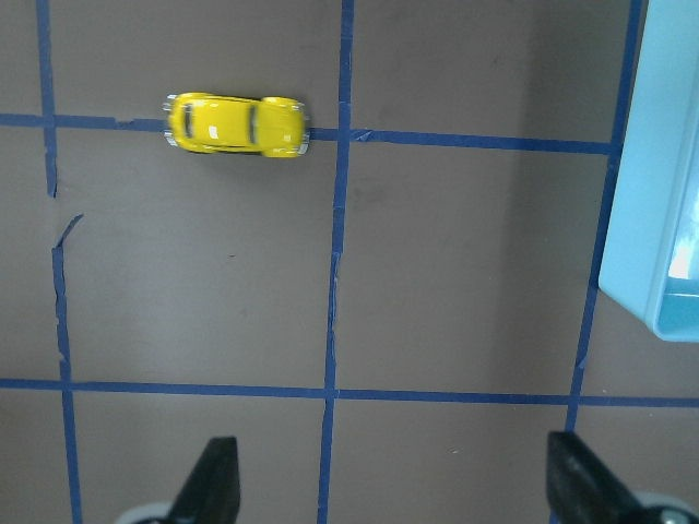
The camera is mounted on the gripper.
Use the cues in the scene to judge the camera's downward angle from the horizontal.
Around 77°.
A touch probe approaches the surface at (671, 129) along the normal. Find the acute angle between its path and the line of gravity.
Around 87°.
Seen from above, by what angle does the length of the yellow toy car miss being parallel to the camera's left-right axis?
Around 3°.
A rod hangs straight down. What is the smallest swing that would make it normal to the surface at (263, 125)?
Around 15°.
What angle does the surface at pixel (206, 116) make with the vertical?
Around 75°.
